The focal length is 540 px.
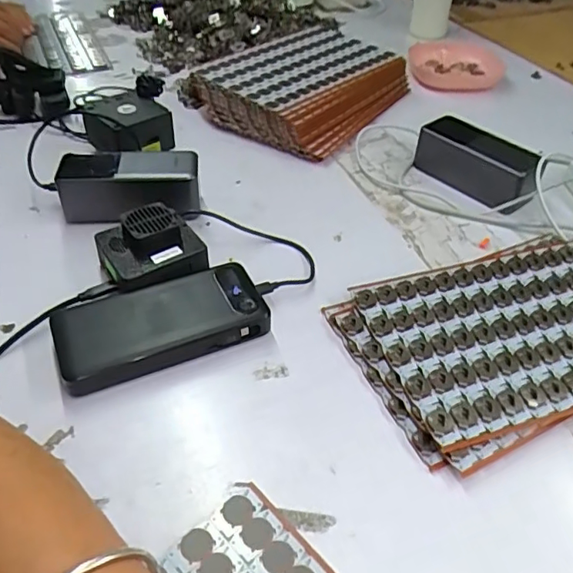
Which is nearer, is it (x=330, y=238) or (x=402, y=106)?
(x=330, y=238)

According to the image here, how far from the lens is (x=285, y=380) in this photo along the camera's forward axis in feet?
1.336

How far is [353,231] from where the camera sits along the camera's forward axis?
1.804 ft

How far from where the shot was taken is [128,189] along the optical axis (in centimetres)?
51.0

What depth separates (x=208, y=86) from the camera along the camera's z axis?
725 millimetres

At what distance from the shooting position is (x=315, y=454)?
36.2cm

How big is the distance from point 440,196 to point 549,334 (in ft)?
0.744

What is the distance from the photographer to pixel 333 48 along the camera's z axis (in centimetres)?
86.9

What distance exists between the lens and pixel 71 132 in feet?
2.108

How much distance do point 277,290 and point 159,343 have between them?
0.385ft

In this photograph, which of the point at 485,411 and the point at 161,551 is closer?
the point at 161,551

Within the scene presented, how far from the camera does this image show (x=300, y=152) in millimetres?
658

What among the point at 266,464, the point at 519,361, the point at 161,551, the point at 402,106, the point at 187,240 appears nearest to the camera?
the point at 161,551

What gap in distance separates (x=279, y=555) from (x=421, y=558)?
0.082 m

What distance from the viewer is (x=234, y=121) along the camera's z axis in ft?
2.301

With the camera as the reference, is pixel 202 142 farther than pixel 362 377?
Yes

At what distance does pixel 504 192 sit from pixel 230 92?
0.361 metres

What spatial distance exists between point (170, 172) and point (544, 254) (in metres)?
0.358

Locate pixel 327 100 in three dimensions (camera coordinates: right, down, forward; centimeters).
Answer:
(5.3, -24.1, 70.5)

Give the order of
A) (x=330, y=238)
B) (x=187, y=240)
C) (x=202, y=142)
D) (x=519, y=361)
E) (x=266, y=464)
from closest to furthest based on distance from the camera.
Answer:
(x=266, y=464), (x=519, y=361), (x=187, y=240), (x=330, y=238), (x=202, y=142)

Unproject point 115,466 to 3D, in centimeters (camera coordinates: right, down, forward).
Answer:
(-10.9, 11.5, 34.8)

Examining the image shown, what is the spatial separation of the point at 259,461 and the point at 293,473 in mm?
23

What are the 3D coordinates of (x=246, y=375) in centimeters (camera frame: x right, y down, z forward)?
(-3.0, 6.6, 40.5)
